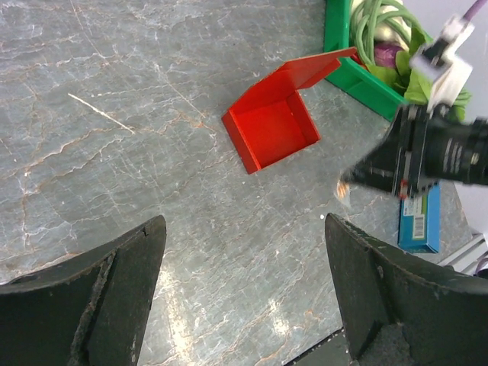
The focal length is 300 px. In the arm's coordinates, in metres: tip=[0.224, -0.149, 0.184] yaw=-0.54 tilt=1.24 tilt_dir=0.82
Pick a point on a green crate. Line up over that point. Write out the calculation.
Green crate: at (349, 78)
Where the gripper would land: (151, 251)
Offset right in the picture ≈ 0.287 m
Offset up in the picture ≈ 0.289 m
Picture right, in the arm's axes = (cos(yaw), sin(yaw)) = (cos(-0.54), sin(-0.54)) = (0.858, -0.514)
Picture up, in the arm's axes = (-sin(yaw), cos(yaw)) = (0.514, 0.858)
Move = offset right × picture right + offset up × picture up = 0.287 × (0.858, -0.514) + 0.289 × (0.514, 0.858) = (0.395, 0.100) m
New position = tip + move = (0.224, -0.149) + (0.395, 0.100) = (0.619, -0.049) m
Distance to move = √(0.395² + 0.100²) = 0.407 m
Lined up to begin with (within 0.02 m)? 0.407 ≥ 0.02, so no
